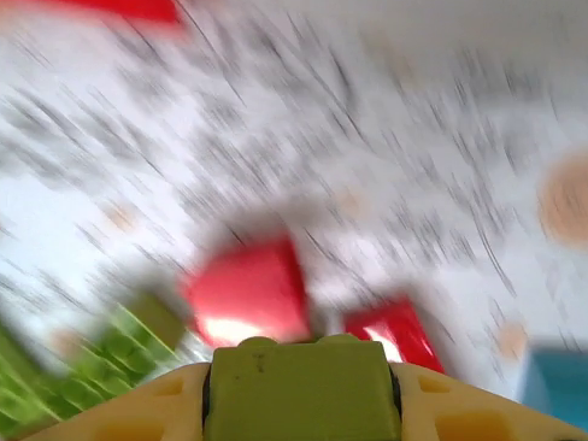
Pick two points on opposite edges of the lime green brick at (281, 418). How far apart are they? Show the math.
Real size ≈ 2.9 cm
Edge pixels: (206, 418), (399, 418)
Apparent size = 399 − 206 = 193 px
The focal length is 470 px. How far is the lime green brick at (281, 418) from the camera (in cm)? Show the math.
Distance from the camera = focal length × real size / apparent size = 470 × 2.9 / 193 = 7.1 cm
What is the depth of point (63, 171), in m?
0.20
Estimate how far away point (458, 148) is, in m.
0.18
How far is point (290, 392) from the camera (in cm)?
7.2
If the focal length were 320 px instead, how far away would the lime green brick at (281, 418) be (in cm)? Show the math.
Distance from the camera = focal length × real size / apparent size = 320 × 2.9 / 193 = 4.8 cm
